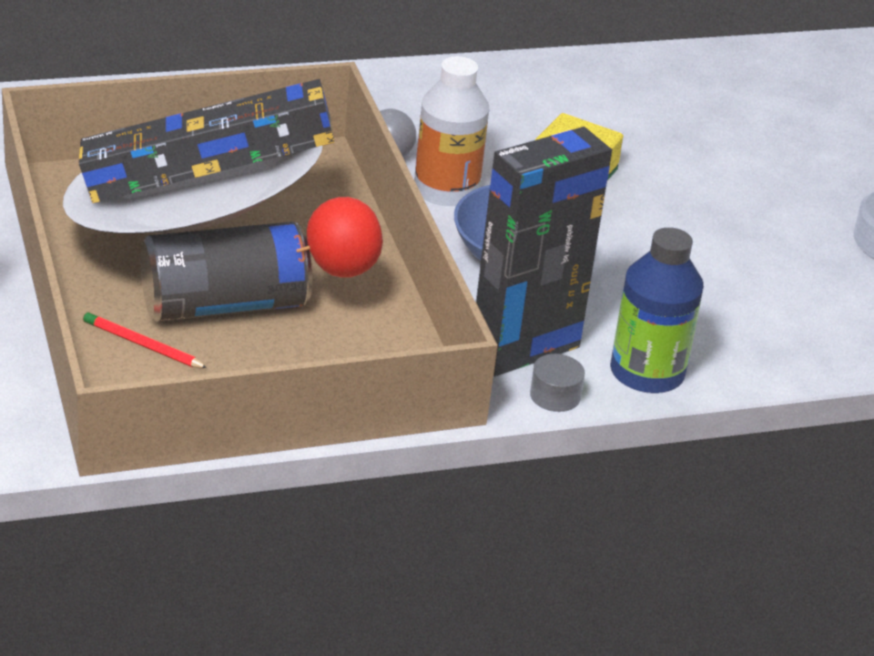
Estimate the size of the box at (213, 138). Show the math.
Real span: about 19.6 cm
Edges: (81, 172), (328, 110)
Span in pixels = sqrt((328 - 81)^2 + (172 - 110)^2) = 255 px
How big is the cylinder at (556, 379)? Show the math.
Real span: about 4.5 cm
Edges: (552, 411), (561, 354)
Span in pixels = sqrt((561 - 552)^2 + (411 - 354)^2) = 58 px
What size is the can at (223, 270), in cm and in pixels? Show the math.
Real span: about 12.8 cm
Edges: (142, 279), (310, 261)
Span in pixels = sqrt((310 - 142)^2 + (279 - 261)^2) = 169 px
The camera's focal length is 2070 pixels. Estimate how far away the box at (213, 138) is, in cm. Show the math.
Depth = focal length * real span / span in pixels = 2070 * 19.6 / 255 = 159.1 cm
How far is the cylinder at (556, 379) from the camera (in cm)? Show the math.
Depth = focal length * real span / span in pixels = 2070 * 4.5 / 58 = 160.6 cm
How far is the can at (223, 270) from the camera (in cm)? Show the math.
Depth = focal length * real span / span in pixels = 2070 * 12.8 / 169 = 156.8 cm
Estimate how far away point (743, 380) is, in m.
1.599
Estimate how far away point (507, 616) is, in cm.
229.8
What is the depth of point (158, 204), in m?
1.622
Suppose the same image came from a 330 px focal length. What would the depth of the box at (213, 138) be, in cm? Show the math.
Depth = focal length * real span / span in pixels = 330 * 19.6 / 255 = 25.4 cm
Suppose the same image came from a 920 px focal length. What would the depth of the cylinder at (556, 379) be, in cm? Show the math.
Depth = focal length * real span / span in pixels = 920 * 4.5 / 58 = 71.4 cm
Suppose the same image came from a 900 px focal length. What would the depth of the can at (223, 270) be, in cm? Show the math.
Depth = focal length * real span / span in pixels = 900 * 12.8 / 169 = 68.2 cm
